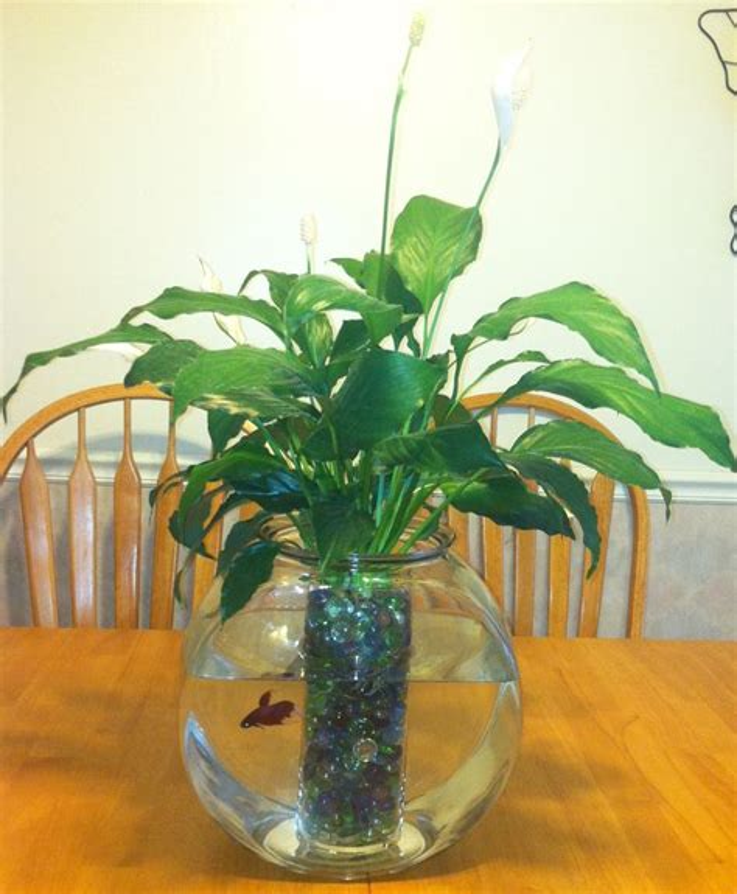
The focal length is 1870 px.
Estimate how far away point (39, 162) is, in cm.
270.2
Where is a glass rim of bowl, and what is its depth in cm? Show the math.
Location: (353, 560)
Edge pixels: (258, 535), (448, 549)
Apparent span = √((448 − 258)² + (549 − 535)²) = 191 px
Physical span ≈ 14.3 cm
Distance = focal length × physical span / apparent span = 1870 × 14.3 / 191 = 140.0 cm
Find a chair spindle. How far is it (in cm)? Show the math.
Location: (524, 569)
Edge pixels: (523, 635), (530, 408)
Apparent span = √((530 − 523)² + (635 − 408)²) = 227 px
Physical span ≈ 28.1 cm
Distance = focal length × physical span / apparent span = 1870 × 28.1 / 227 = 231.5 cm
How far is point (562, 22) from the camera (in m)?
2.681
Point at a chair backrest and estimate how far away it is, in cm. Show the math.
Location: (555, 543)
Edge pixels: (512, 400), (583, 633)
Apparent span = √((583 − 512)² + (633 − 400)²) = 244 px
Physical span ≈ 30.2 cm
Distance = focal length × physical span / apparent span = 1870 × 30.2 / 244 = 231.5 cm
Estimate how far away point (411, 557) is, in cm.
136.0
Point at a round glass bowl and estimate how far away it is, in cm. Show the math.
Location: (352, 711)
Edge pixels: (193, 785), (504, 633)
Apparent span = √((504 − 193)² + (785 − 633)²) = 346 px
Physical span ≈ 25.7 cm
Distance = focal length × physical span / apparent span = 1870 × 25.7 / 346 = 138.9 cm
